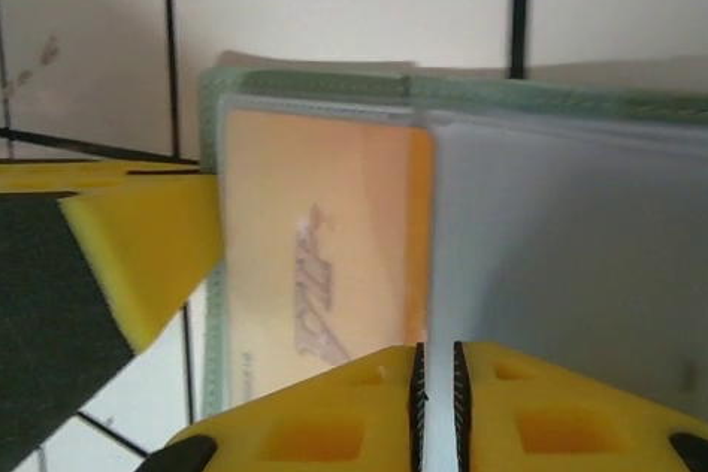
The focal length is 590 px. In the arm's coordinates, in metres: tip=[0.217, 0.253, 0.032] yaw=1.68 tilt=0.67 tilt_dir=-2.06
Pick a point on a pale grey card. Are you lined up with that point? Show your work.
Pale grey card: at (592, 257)
Spot straight below the gripper: (505, 326)
Gap right in the picture ≈ 0.017 m
Gap up in the picture ≈ 0.015 m
Picture right, in the arm's axes = (cos(yaw), sin(yaw)) = (cos(1.68), sin(1.68)) = (-0.109, 0.994)
Picture up, in the arm's axes = (-sin(yaw), cos(yaw)) = (-0.994, -0.109)
Move = gap right · picture right + gap up · picture up = 0.017 · (-0.109, 0.994) + 0.015 · (-0.994, -0.109) = (-0.017, 0.015) m
Target = tip + move = (0.217, 0.253) + (-0.017, 0.015) = (0.200, 0.268) m
Distance to move = √((-0.017)² + 0.015²) = 0.023 m
Lined up (within 0.02 m)? 0.023 ≥ 0.02, so no
